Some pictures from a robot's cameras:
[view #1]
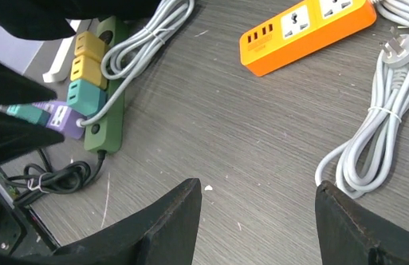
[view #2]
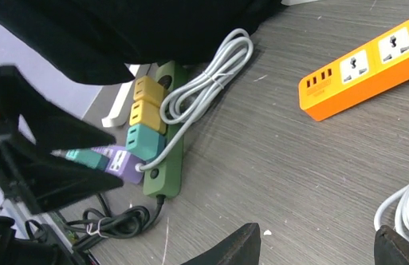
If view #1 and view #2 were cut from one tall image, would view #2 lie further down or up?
up
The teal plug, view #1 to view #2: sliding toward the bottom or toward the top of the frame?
toward the bottom
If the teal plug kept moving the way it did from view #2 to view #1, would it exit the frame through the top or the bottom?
the top
